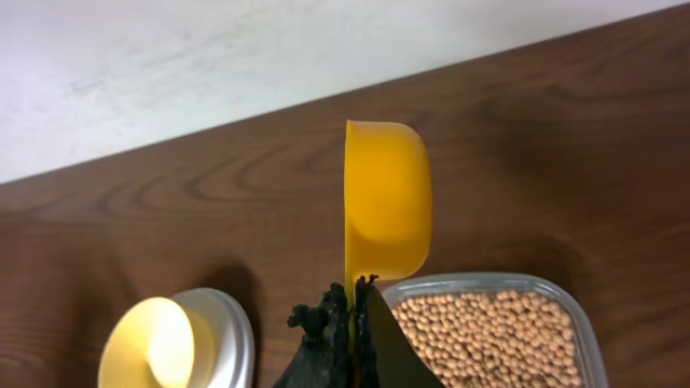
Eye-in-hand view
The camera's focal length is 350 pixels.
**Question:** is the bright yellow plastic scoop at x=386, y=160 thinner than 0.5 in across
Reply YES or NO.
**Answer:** NO

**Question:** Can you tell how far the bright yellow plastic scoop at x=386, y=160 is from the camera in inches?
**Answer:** I'd say 4.1 in.

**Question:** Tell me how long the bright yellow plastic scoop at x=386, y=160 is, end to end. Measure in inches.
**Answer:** Around 1.9 in, longest side.

